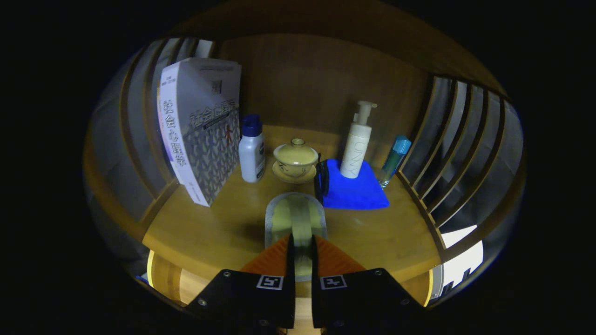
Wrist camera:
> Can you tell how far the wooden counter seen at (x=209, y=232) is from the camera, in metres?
0.178 metres
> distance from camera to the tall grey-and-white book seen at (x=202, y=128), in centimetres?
16.6 centimetres
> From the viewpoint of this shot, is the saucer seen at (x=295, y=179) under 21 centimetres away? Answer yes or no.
no
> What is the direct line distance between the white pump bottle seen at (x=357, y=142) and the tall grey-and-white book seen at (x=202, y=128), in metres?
0.255 metres
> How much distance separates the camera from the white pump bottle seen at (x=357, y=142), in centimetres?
26.2 centimetres
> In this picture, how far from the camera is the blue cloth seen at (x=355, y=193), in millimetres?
261 millimetres
